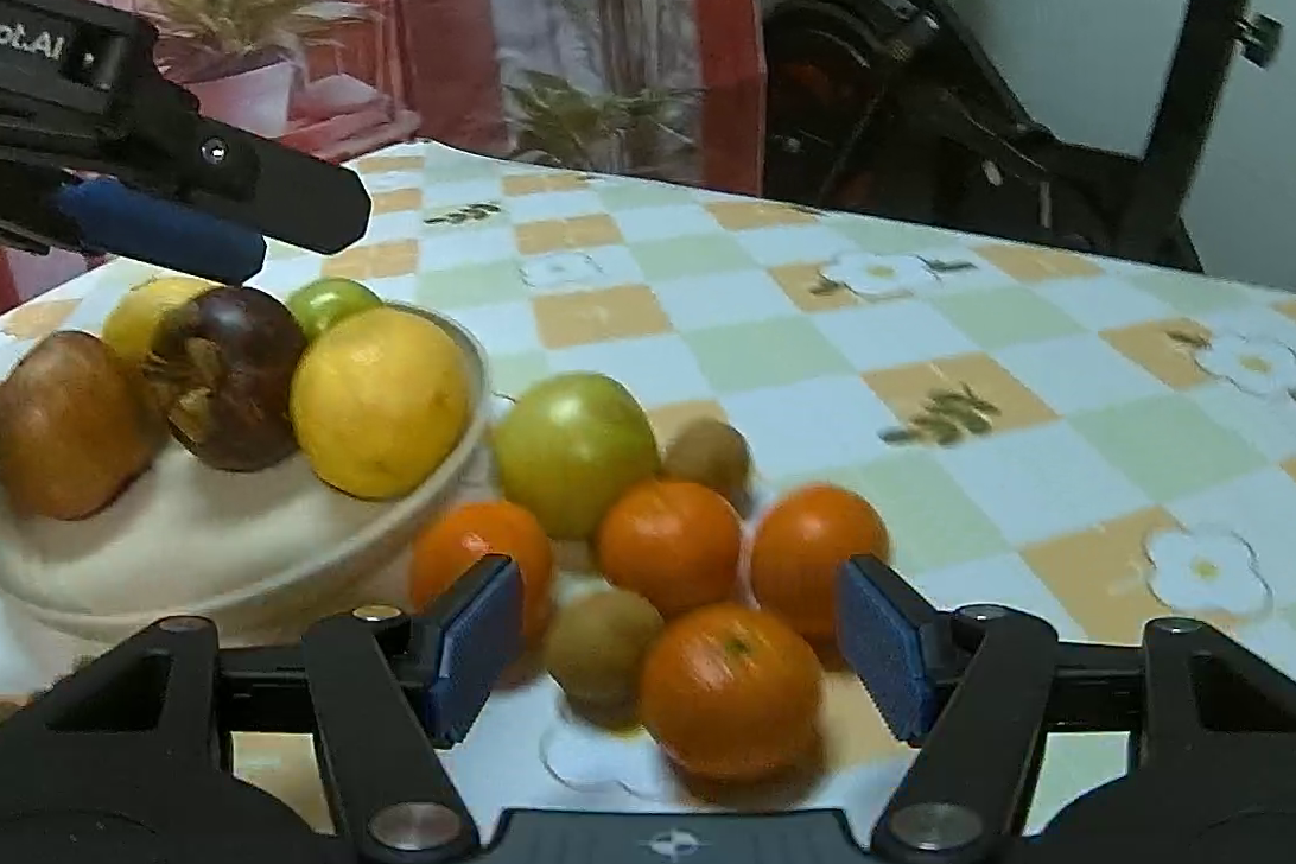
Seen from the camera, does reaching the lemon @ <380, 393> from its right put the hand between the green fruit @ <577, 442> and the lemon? Yes.
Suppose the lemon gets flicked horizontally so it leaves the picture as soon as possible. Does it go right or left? Left.
